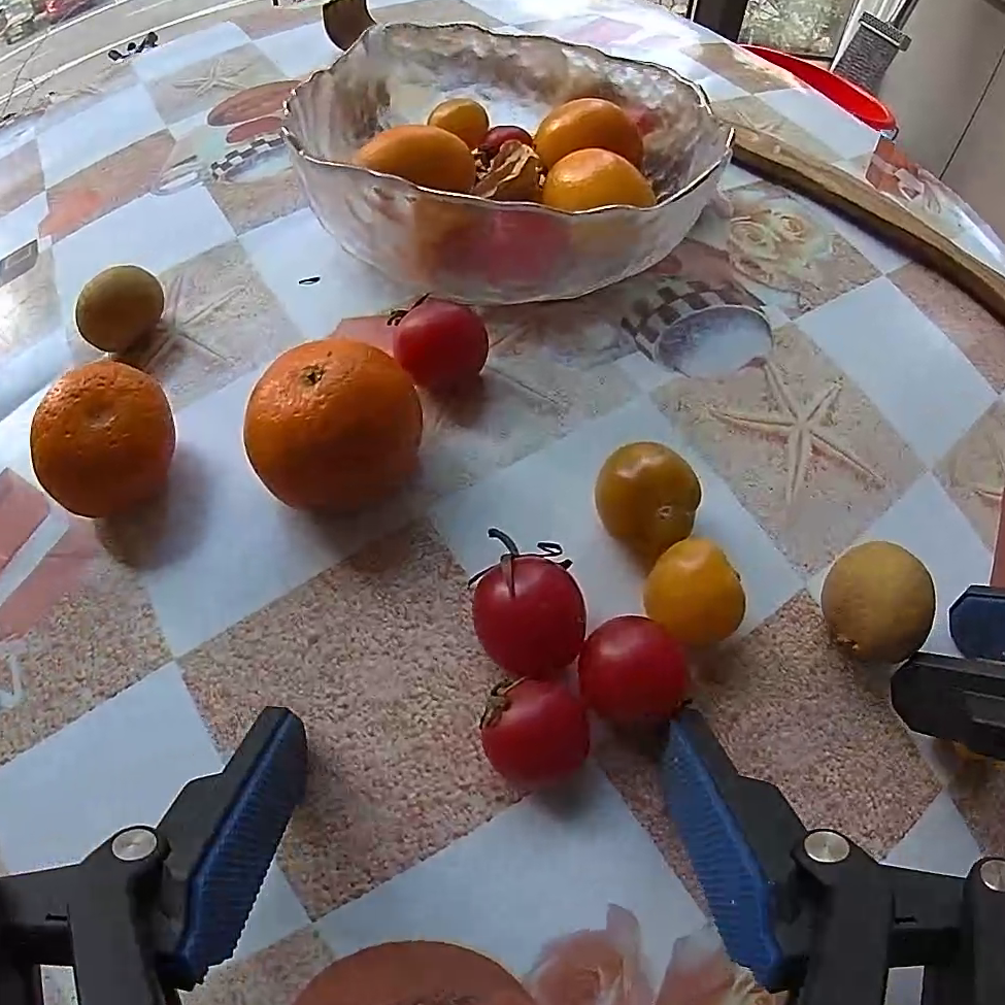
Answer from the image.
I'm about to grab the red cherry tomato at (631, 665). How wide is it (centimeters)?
2.1 cm.
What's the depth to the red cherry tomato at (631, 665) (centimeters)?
11.2 cm.
